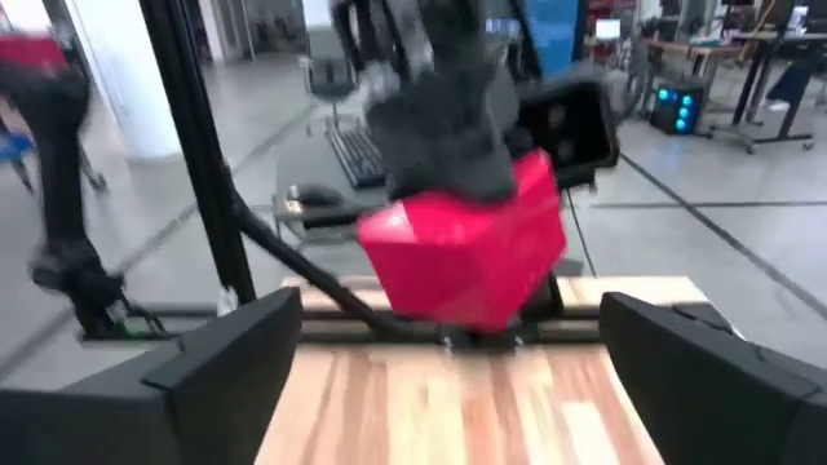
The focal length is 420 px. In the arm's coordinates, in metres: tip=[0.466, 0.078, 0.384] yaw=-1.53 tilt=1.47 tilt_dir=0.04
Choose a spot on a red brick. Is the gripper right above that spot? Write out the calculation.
Red brick: at (467, 252)
Going straight down, the gripper lands: below the image
Error right in the image ≈ 0.003 m
Error up in the image ≈ 0.005 m
Image right, in the arm's axes = (cos(yaw), sin(yaw)) = (cos(-1.53), sin(-1.53)) = (0.041, -0.999)
Image up, in the arm's axes = (-sin(yaw), cos(yaw)) = (0.999, 0.041)
Move = error right × image right + error up × image up = 0.003 × (0.041, -0.999) + 0.005 × (0.999, 0.041) = (0.005, -0.003) m
New position = tip + move = (0.466, 0.078) + (0.005, -0.003) = (0.471, 0.075) m
Length of the move = √(0.005² + (-0.003)²) = 0.006 m
Lined up (within 0.02 m)? 0.006 < 0.02, so yes
